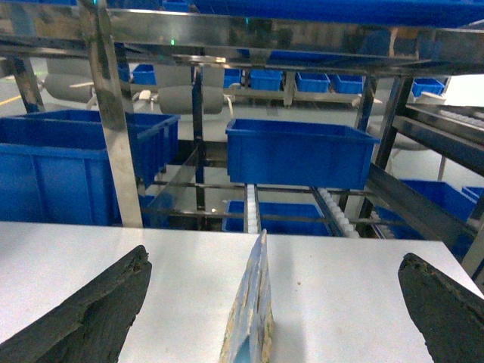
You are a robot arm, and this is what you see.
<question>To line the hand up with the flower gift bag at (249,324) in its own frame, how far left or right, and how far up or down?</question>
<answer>Left: 0.9 cm and down: 13.3 cm.</answer>
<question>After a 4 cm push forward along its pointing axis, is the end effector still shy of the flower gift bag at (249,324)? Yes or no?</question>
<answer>Yes.</answer>
